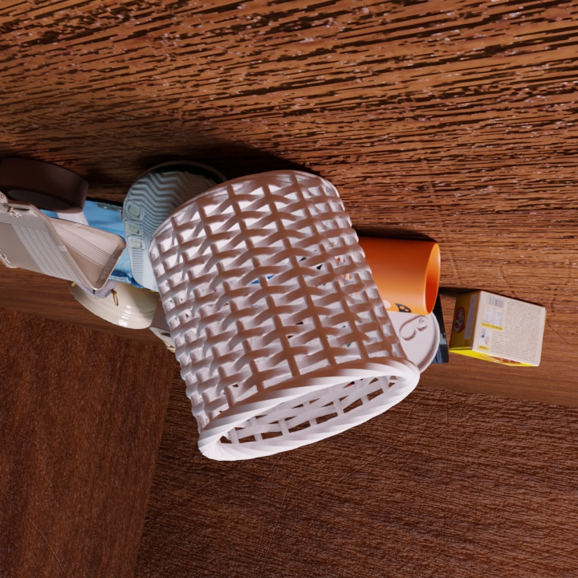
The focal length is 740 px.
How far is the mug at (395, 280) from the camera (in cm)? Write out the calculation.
Edges: (365, 259), (440, 259)
Actual size across the line of sight ≈ 8.2 cm
Size in pixels = 440 - 365 = 75 px
Depth = focal length * actual size / size in pixels = 740 * 8.2 / 75 = 80.9 cm
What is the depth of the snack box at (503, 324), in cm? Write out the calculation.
Edges: (453, 318), (543, 337)
Actual size across the line of sight ≈ 12.4 cm
Size in pixels = sqrt((543 - 453)^2 + (337 - 318)^2) = 92 px
Depth = focal length * actual size / size in pixels = 740 * 12.4 / 92 = 99.7 cm
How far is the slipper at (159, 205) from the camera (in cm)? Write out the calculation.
Edges: (208, 165), (136, 282)
Actual size across the line of sight ≈ 14.1 cm
Size in pixels = sqrt((208 - 136)^2 + (282 - 165)^2) = 137 px
Depth = focal length * actual size / size in pixels = 740 * 14.1 / 137 = 76.2 cm
